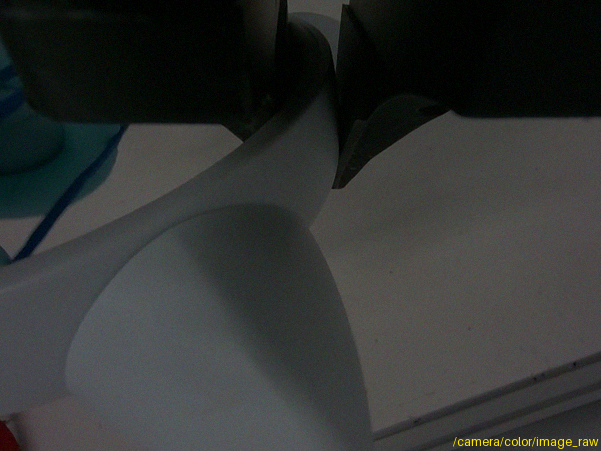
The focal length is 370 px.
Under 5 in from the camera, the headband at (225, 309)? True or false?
true
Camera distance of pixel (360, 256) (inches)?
about 16.8 in
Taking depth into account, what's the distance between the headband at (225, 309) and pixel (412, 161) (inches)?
about 15.2 in
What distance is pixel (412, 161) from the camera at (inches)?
about 16.7 in
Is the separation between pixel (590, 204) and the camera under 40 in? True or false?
true
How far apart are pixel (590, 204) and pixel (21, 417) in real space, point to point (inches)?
about 28.4 in
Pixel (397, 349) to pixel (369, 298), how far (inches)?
about 2.6 in
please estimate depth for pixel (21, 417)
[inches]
about 17.7 in
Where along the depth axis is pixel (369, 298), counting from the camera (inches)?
about 16.7 in
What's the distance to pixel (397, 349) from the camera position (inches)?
about 16.6 in
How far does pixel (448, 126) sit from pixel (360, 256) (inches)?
about 7.2 in
